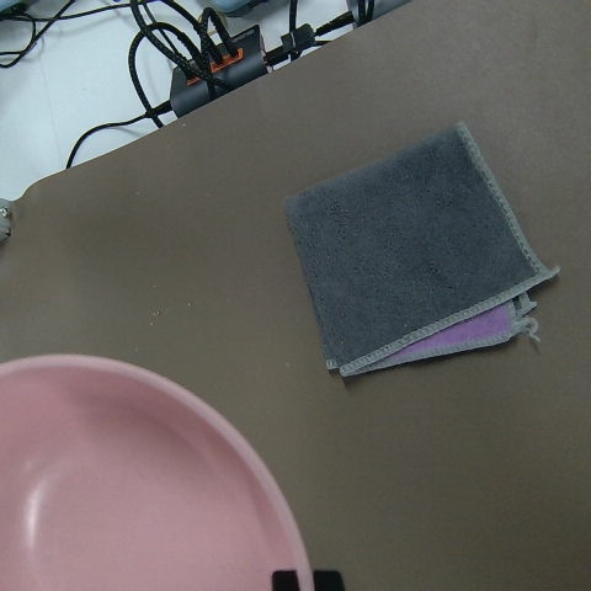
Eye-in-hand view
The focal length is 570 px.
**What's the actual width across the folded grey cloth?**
129 millimeters

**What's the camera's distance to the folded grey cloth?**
341 millimeters

